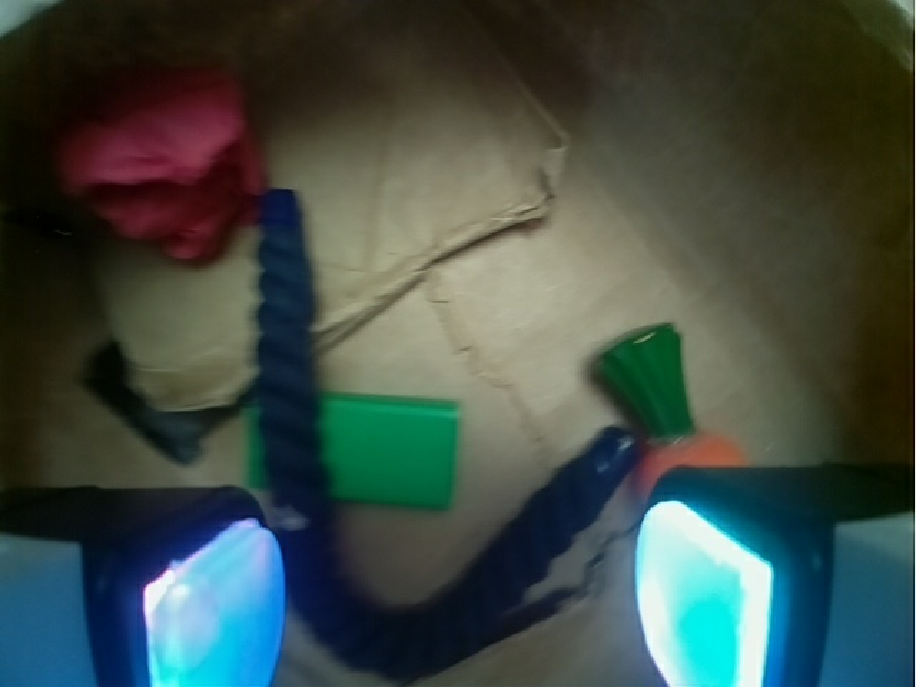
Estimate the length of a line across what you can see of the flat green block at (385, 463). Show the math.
Real span ≈ 3.1 cm
Edges: (383, 503), (391, 398)
Span in pixels = √((391 − 383)² + (503 − 398)²) = 105 px
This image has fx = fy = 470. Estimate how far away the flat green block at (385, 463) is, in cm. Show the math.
Distance = focal length × real span / span in pixels = 470 × 3.1 / 105 = 13.9 cm
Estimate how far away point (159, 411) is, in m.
0.154
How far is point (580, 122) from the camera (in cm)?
14.8
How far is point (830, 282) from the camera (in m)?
0.128
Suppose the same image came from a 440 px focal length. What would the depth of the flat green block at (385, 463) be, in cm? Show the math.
Distance = focal length × real span / span in pixels = 440 × 3.1 / 105 = 13.0 cm
